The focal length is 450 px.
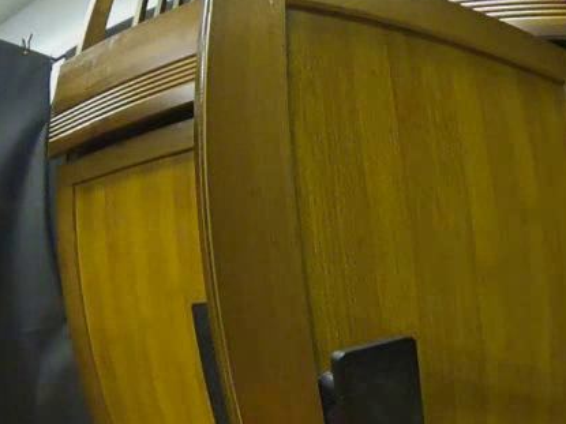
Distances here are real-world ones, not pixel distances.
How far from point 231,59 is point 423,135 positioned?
84mm

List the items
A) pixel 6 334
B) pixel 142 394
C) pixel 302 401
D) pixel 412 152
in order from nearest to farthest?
pixel 302 401
pixel 412 152
pixel 142 394
pixel 6 334

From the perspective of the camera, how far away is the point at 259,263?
0.435 feet

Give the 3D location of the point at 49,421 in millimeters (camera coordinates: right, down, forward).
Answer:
(-611, 539, 856)

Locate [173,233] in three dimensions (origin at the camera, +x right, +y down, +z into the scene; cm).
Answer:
(-8.2, 1.6, 31.9)

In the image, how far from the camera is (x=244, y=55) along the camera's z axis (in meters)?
0.143

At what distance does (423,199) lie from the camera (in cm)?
16.7

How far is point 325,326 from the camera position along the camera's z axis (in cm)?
14.0

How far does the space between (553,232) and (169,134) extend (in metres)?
0.285

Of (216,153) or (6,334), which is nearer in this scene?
(216,153)

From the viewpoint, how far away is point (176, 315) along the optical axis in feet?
1.015

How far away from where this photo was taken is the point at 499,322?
0.172 meters

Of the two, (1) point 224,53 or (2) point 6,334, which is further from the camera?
(2) point 6,334

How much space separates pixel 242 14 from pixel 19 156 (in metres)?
1.303

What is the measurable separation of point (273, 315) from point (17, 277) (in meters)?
1.129

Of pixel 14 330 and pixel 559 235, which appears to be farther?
pixel 14 330

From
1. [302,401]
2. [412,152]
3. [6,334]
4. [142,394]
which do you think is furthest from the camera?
[6,334]

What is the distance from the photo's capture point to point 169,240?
32.0 cm

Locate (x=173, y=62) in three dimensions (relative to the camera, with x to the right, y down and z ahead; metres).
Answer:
(-0.101, -0.152, 0.363)

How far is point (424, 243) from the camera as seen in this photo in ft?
0.547

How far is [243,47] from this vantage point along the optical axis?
0.471 feet

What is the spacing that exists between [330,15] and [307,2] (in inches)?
0.47

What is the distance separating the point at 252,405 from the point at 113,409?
0.291m
